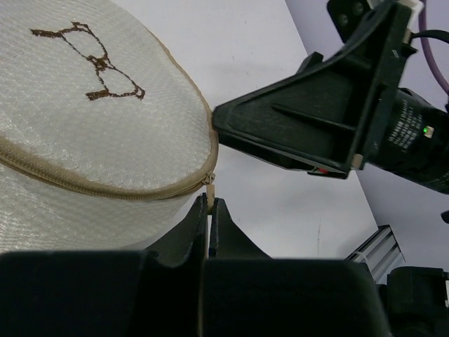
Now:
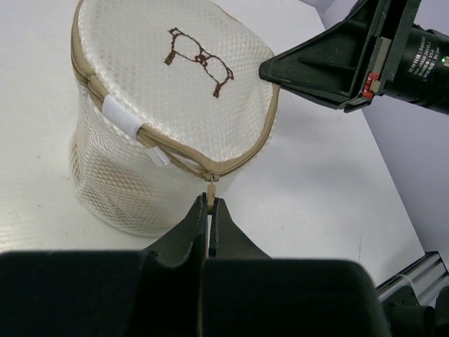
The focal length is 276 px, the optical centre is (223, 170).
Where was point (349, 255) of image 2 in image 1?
[308, 240]
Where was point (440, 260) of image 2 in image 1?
[391, 233]
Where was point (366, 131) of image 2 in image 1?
hidden
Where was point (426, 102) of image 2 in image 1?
moved
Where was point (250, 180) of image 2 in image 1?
hidden
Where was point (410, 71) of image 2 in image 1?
moved
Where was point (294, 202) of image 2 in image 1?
[251, 191]
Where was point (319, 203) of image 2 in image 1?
[278, 189]
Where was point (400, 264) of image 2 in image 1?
[357, 242]
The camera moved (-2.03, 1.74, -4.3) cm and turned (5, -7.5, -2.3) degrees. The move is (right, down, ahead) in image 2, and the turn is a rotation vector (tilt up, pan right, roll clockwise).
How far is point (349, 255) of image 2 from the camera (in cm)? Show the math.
Same point in image 1: (308, 240)
Lens distortion: small
With the camera's turn undone = (308, 240) rotated by (-5, 7.5, 2.3) degrees = (349, 275)
Parallax in y = 275 - 255 = 20 px
Pixels from centre = 275 - 170 = 105 px
Depth = (focal length * move down - pixels from centre * move ahead) / parallax = (276 * 1.74 - 105 * (-4.3)) / 20 = (480.24 - (-451.5)) / 20 = 931.74 / 20 = 46.6 cm
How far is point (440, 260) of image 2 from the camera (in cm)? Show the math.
Same point in image 1: (391, 233)
Lens distortion: small
With the camera's turn undone = (391, 233) rotated by (-5, 7.5, 2.3) degrees = (447, 275)
Parallax in y = 275 - 260 = 15 px
Pixels from centre = 275 - 170 = 105 px
Depth = (focal length * move down - pixels from centre * move ahead) / parallax = (276 * 1.74 - 105 * (-4.3)) / 15 = (480.24 - (-451.5)) / 15 = 931.74 / 15 = 62.1 cm
